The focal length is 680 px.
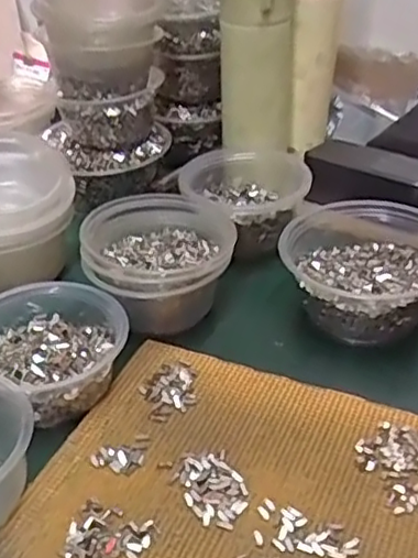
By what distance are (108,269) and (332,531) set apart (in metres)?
0.242

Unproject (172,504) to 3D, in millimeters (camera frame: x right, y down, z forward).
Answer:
(-22, 135, 397)

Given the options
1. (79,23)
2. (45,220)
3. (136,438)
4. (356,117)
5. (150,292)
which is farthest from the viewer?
(356,117)

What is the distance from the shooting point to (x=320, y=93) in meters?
0.717

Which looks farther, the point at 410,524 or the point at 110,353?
the point at 110,353

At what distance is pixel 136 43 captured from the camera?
2.104 feet

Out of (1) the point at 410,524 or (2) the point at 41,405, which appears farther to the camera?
(2) the point at 41,405

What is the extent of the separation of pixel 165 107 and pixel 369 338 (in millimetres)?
367

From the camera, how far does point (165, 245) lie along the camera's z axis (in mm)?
542

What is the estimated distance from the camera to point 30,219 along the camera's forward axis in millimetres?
559

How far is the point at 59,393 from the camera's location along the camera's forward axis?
0.442 metres

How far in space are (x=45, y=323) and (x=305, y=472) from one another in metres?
0.220

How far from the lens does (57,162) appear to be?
0.592m

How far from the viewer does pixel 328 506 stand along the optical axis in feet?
1.282

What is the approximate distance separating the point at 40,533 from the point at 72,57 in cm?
42.7

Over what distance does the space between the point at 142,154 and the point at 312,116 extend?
186 mm

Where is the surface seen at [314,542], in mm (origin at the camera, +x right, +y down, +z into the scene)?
(59, 147, 369)

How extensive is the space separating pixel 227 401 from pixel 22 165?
29.5cm

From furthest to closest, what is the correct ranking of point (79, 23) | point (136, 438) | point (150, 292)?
point (79, 23) > point (150, 292) > point (136, 438)

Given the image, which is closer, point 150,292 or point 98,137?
point 150,292

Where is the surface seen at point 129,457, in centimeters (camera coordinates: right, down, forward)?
(-5.1, 11.4, 42.6)

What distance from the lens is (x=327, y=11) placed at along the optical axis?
652 mm

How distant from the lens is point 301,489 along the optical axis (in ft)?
1.322
